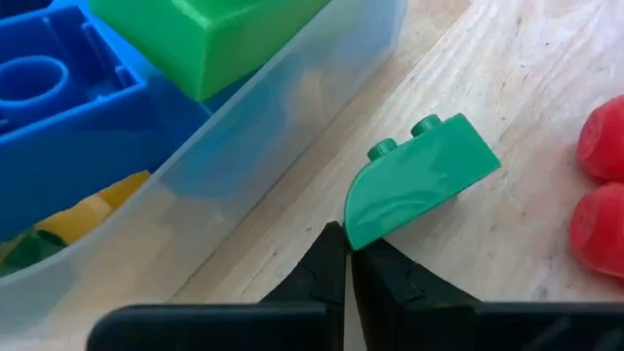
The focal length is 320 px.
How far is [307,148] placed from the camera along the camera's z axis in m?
0.125

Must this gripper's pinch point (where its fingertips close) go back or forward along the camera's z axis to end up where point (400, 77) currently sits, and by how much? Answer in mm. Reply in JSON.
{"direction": "forward", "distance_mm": 23}

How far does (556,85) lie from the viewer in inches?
4.77

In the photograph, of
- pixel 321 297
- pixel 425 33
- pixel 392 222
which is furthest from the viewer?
pixel 425 33

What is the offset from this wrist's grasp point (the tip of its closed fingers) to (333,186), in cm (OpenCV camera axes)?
(-0.3, -1.6, 0.8)

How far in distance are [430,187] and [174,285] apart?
8.8cm

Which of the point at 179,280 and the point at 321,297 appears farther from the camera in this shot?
the point at 179,280

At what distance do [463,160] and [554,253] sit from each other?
4.8 cm

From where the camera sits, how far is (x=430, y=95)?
12.7 cm

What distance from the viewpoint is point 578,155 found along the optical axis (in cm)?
10.7

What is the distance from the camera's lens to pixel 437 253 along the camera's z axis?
0.340ft

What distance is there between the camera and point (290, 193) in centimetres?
11.9

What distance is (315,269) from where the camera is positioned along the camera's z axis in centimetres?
7.1

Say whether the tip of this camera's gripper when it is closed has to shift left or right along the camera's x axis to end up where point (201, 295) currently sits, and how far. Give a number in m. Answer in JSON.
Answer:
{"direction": "left", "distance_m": 0.049}

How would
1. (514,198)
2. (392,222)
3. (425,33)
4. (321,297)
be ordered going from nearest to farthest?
(321,297) → (392,222) → (514,198) → (425,33)

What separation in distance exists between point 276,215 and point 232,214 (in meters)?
0.016

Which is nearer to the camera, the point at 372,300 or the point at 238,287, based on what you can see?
the point at 372,300

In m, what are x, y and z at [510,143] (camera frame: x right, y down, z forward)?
(0.072, -0.013, 0.115)

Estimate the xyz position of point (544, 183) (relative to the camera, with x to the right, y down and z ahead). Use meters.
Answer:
(0.079, 0.002, 0.107)

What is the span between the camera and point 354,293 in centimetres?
9.3

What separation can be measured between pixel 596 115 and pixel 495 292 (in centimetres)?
6.7

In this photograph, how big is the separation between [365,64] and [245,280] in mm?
92

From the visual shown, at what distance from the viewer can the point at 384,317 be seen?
0.222ft

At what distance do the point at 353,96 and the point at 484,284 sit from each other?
0.273 ft

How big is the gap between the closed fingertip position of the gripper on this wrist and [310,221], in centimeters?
1.3

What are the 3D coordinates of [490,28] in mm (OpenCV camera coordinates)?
(76, -65, 136)

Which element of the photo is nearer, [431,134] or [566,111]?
[431,134]
